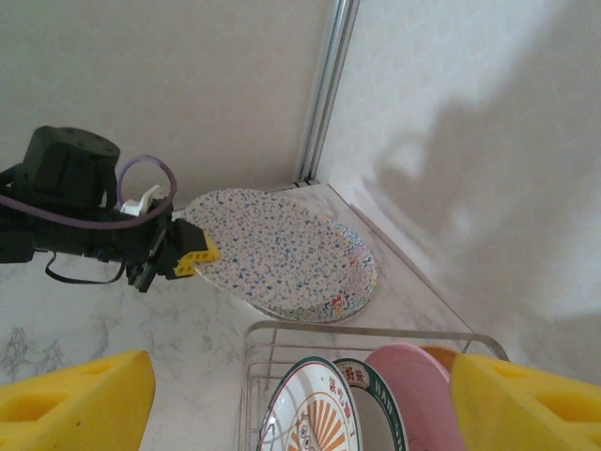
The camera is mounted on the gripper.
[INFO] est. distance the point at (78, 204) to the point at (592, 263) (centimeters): 55.3
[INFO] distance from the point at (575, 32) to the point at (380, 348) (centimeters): 38.9
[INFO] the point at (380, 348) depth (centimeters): 37.2
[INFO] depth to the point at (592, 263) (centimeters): 42.2
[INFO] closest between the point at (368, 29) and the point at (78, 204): point at (78, 204)
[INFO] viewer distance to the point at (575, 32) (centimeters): 38.7
